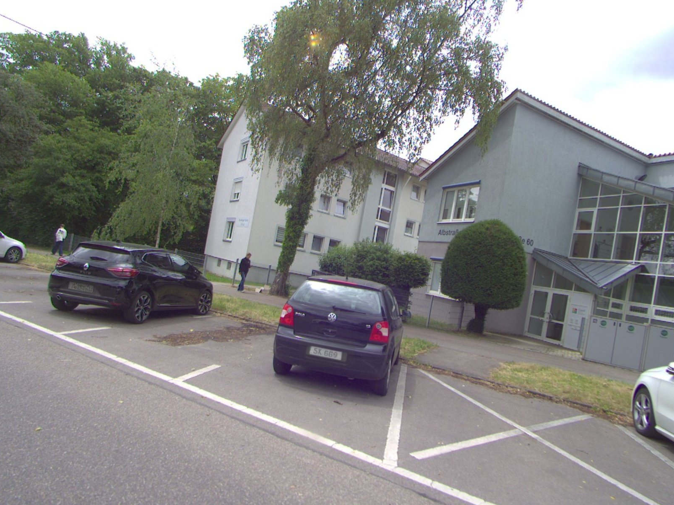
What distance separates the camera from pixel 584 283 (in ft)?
50.0

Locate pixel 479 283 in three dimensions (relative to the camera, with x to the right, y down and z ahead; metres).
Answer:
(4.65, 0.96, 13.41)

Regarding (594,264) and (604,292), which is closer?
(604,292)

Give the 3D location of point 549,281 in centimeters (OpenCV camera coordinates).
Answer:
(935, 124, 1800)

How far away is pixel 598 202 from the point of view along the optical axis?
17.6 metres

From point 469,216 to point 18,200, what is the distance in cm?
3021

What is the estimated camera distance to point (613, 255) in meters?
16.7

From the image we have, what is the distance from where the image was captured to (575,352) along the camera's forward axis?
13.6 m

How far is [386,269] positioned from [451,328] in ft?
10.4

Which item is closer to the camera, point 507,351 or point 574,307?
point 507,351

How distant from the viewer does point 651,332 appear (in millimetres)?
10872

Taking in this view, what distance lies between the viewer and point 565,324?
52.0 feet

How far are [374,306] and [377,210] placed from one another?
22.9 meters

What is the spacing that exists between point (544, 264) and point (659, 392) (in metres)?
12.8

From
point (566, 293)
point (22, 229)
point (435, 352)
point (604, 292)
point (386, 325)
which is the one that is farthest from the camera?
point (22, 229)

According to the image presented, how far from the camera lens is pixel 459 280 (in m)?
13.9

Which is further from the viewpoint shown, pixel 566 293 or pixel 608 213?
pixel 608 213

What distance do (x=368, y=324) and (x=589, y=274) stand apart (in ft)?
48.1

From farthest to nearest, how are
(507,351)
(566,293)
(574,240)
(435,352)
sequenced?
(574,240)
(566,293)
(507,351)
(435,352)

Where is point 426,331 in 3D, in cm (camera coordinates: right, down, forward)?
(282, 239, 1294)

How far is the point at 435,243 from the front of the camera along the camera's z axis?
2006cm

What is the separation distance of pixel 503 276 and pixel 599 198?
794 cm

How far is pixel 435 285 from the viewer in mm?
19774
